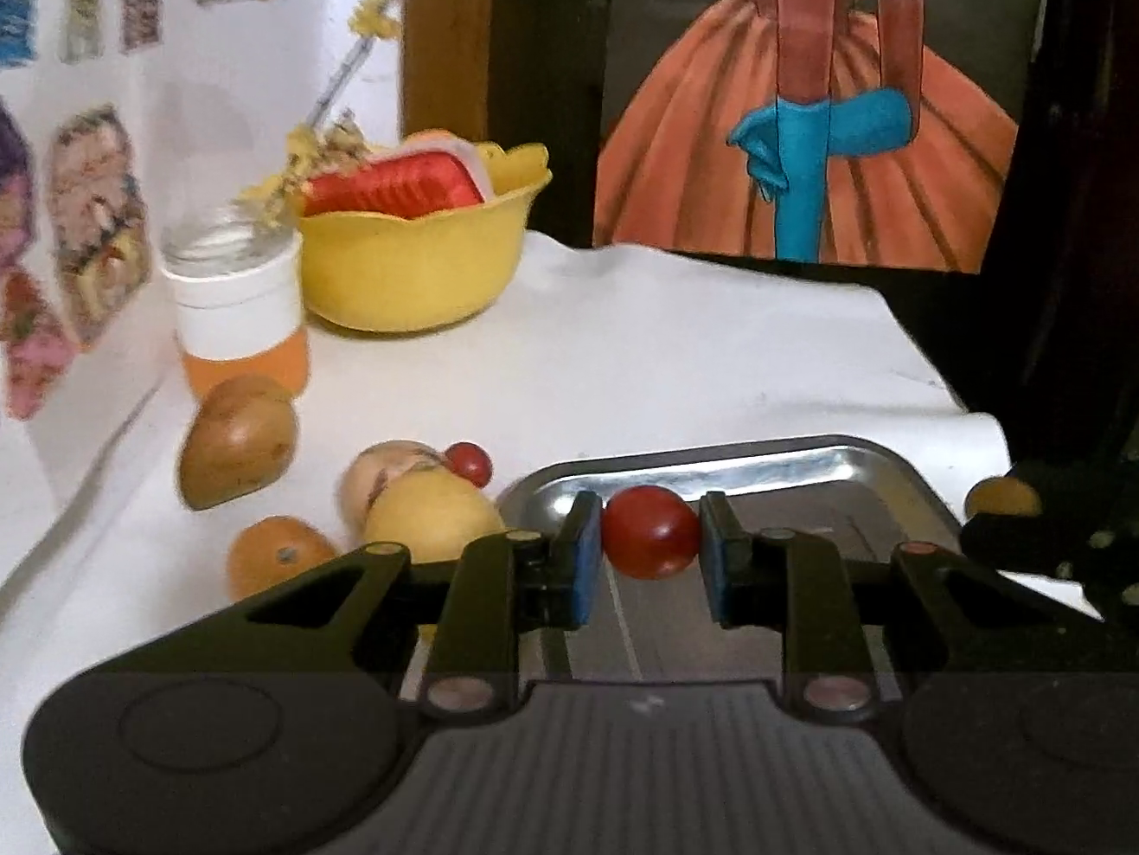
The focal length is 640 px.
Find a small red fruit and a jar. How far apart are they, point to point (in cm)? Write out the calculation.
Small red fruit: pixel (463, 453), depth ≈ 28.5 cm
Jar: pixel (227, 265), depth ≈ 27.0 cm
Difference in the image plane ≈ 15.5 cm
Depth difference = 28.5 − 27.0 = 1.5 cm
Distance = √(difference in the image plane² + depth difference²) = √(15.5² + 1.5²) = 15.6 cm
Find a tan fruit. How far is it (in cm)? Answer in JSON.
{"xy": [242, 437], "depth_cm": 24.6}
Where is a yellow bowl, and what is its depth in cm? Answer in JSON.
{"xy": [376, 273], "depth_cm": 35.3}
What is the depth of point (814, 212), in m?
0.82
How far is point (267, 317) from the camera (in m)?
0.29
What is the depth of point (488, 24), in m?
0.48
